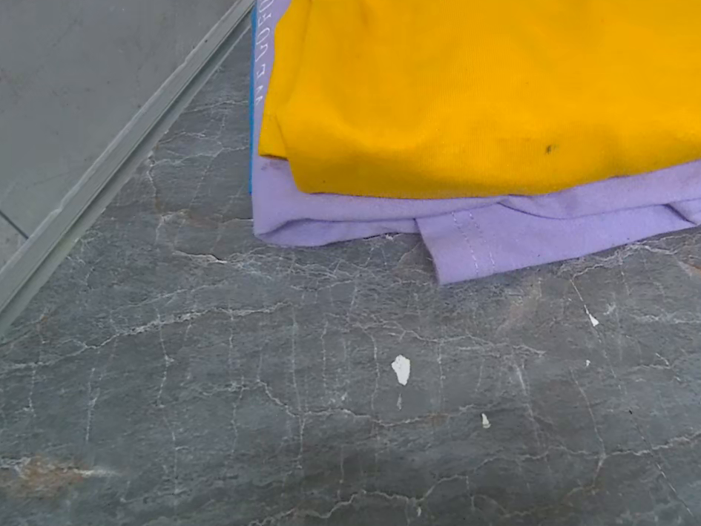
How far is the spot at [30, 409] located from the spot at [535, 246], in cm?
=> 18.3 cm
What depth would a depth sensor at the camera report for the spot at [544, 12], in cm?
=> 17.2 cm
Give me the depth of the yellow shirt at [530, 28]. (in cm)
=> 16.8 cm
